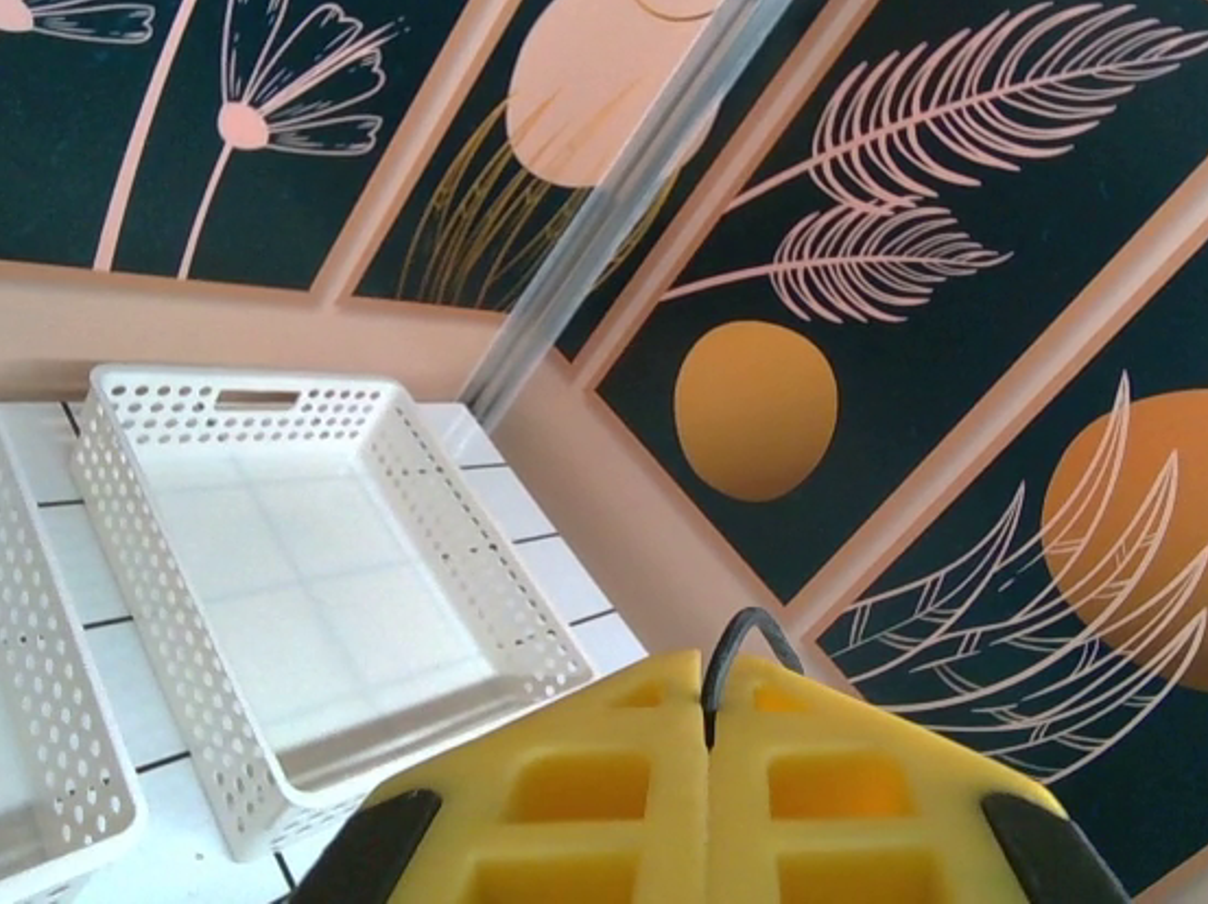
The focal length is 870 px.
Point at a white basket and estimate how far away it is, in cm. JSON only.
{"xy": [341, 621], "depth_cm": 63.4}
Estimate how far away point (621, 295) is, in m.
0.926
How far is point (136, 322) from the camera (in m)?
0.646
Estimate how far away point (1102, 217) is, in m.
0.681
